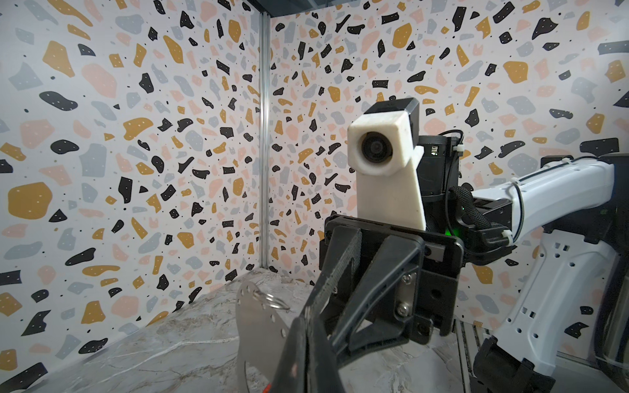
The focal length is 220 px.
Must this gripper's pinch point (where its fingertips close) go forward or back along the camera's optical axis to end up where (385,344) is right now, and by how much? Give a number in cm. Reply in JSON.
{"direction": "forward", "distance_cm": 3.9}

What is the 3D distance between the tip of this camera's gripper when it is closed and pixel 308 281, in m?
0.849

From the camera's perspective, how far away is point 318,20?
0.793 m

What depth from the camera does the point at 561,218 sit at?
0.334 meters

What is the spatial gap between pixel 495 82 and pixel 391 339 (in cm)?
74.4

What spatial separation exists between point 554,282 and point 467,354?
32.2 cm

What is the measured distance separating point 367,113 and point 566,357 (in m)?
0.836

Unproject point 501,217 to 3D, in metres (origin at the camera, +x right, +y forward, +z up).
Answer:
(0.213, 0.243, -0.011)

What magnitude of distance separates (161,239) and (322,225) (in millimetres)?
528

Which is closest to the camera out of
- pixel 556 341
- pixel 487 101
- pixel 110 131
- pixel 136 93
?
pixel 556 341

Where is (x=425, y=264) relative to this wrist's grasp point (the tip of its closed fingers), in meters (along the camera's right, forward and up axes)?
(0.080, 0.057, 0.014)

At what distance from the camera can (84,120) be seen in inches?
18.29

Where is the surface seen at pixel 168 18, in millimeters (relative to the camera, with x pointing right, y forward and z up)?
(-376, 585, 473)

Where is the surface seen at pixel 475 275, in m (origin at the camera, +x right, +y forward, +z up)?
(0.481, 0.638, -0.186)

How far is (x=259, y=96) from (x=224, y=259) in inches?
24.30

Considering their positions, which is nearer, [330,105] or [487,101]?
[487,101]

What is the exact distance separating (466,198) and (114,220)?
2.295ft

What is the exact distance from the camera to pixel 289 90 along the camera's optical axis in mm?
864

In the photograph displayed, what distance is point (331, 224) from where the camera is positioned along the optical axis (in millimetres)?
174

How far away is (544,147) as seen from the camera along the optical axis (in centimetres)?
54.7

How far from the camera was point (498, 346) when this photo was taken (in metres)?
0.350

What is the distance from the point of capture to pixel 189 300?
0.715m

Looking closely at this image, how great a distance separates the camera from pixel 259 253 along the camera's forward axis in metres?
0.985

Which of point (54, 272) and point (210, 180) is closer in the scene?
point (54, 272)

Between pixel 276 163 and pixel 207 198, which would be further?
pixel 276 163

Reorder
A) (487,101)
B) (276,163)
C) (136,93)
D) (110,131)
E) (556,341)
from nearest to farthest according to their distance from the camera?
(556,341) → (110,131) → (136,93) → (487,101) → (276,163)

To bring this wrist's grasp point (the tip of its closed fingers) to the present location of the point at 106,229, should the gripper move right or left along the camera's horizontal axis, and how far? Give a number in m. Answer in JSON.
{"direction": "left", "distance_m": 0.477}
